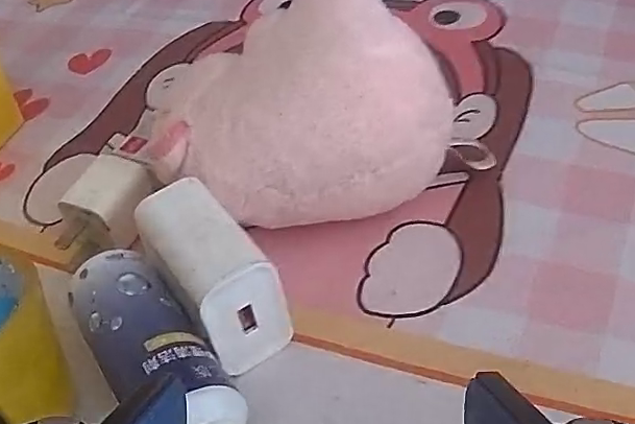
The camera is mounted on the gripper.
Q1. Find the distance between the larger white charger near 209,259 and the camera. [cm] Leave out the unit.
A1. 23.4

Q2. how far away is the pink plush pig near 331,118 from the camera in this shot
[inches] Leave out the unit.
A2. 10.0

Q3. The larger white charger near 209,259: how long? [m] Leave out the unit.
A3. 0.066

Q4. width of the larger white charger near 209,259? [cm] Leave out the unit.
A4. 2.8

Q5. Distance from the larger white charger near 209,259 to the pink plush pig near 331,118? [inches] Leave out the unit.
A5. 2.4

